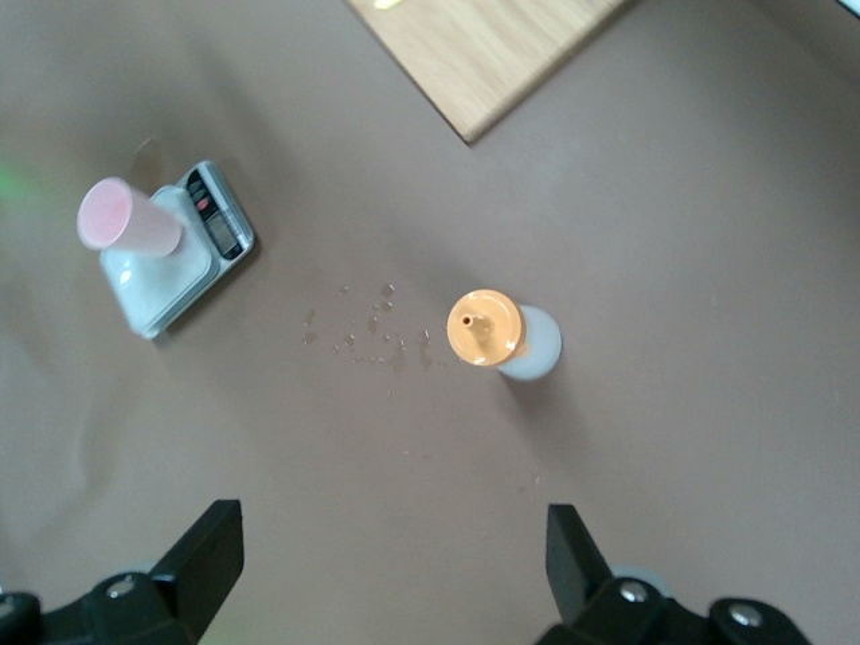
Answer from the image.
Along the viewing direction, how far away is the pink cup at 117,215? 21.9in
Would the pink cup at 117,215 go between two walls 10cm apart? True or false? true
